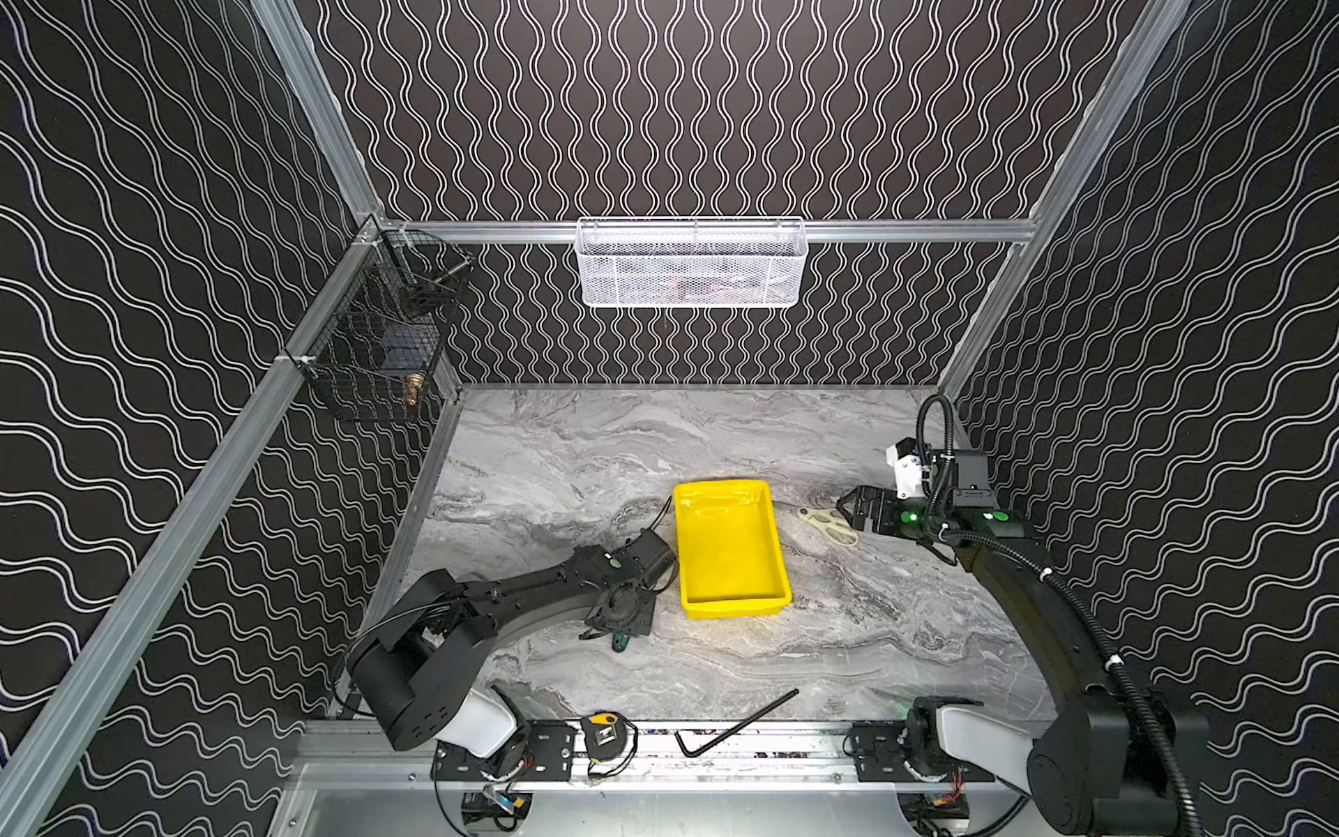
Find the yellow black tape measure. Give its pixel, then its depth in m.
(604, 732), 0.749 m
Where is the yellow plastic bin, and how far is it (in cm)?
(731, 557), 94.0 cm
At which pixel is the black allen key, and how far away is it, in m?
(747, 720), 0.783 m
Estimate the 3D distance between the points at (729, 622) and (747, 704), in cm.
12.7
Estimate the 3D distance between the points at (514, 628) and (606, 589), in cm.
13.0
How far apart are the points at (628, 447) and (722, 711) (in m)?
0.544
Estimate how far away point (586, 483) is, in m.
1.065
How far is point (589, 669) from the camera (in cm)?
83.9
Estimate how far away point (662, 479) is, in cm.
107.4
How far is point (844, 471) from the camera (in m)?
1.081
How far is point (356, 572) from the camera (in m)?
0.905
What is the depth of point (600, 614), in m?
0.634
